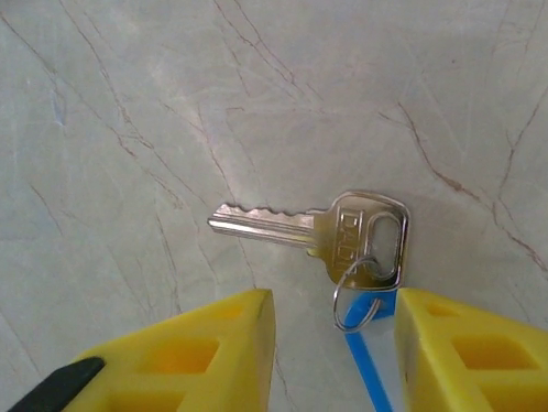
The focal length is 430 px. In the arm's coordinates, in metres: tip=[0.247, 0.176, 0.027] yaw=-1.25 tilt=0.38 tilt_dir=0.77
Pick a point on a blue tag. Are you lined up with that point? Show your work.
Blue tag: pixel (368, 357)
Where the gripper would land: (345, 279)
Offset right in the image ≈ 0.006 m
Offset up in the image ≈ -0.023 m
Image right, in the arm's axes = (cos(yaw), sin(yaw)) = (cos(-1.25), sin(-1.25)) = (0.315, -0.949)
Image up, in the arm's axes = (-sin(yaw), cos(yaw)) = (0.949, 0.315)
Move = offset right · image right + offset up · image up = 0.006 · (0.315, -0.949) + (-0.023) · (0.949, 0.315) = (-0.020, -0.013) m
New position = tip + move = (0.247, 0.176) + (-0.020, -0.013) = (0.227, 0.163) m
Length of the move = √((-0.020)² + (-0.013)²) = 0.024 m
Lined up (within 0.02 m)? 0.024 ≥ 0.02, so no
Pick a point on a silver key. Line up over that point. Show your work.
Silver key: pixel (343, 231)
Where the gripper would land: (345, 279)
Offset right in the image ≈ 0.000 m
Offset up in the image ≈ 0.012 m
Image right, in the arm's axes = (cos(yaw), sin(yaw)) = (cos(-1.25), sin(-1.25)) = (0.315, -0.949)
Image up, in the arm's axes = (-sin(yaw), cos(yaw)) = (0.949, 0.315)
Move = offset right · image right + offset up · image up = 0.000 · (0.315, -0.949) + 0.012 · (0.949, 0.315) = (0.011, 0.004) m
New position = tip + move = (0.247, 0.176) + (0.011, 0.004) = (0.258, 0.180) m
Length of the move = √(0.011² + 0.004²) = 0.012 m
Lined up to begin with (within 0.02 m)? 0.012 < 0.02, so yes
